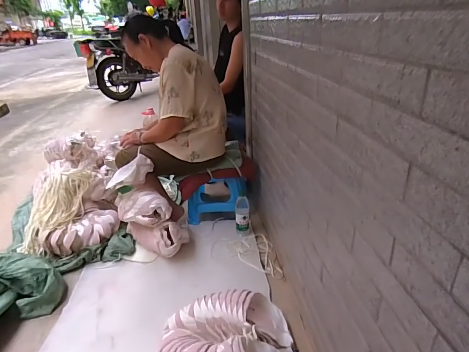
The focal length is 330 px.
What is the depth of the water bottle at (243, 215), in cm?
152.3
